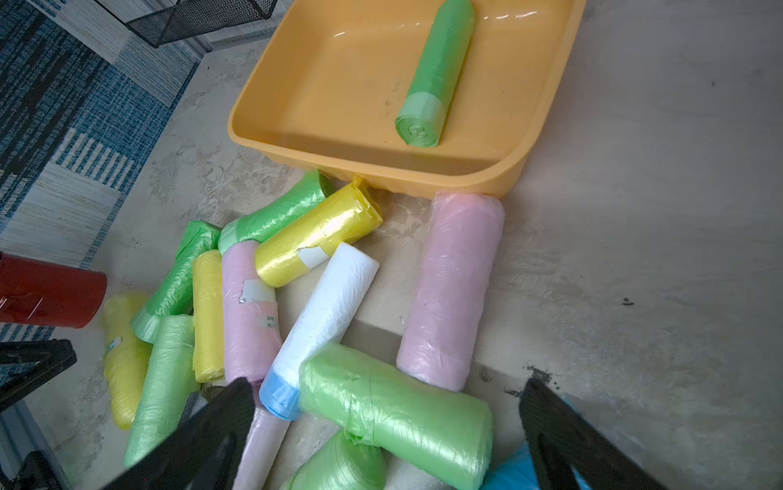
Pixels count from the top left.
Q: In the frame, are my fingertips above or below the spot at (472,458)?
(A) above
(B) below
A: (A) above
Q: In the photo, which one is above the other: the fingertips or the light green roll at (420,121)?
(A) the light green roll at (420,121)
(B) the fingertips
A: (A) the light green roll at (420,121)
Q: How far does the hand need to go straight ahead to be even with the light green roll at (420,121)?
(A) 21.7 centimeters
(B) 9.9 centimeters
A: (A) 21.7 centimeters
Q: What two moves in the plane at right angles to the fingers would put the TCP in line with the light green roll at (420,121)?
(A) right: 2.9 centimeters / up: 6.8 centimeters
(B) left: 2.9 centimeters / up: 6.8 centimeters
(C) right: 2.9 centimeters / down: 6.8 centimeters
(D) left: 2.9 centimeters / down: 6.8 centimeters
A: (A) right: 2.9 centimeters / up: 6.8 centimeters
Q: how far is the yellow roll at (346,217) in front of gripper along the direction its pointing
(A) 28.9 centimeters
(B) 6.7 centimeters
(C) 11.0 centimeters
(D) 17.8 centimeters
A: (D) 17.8 centimeters
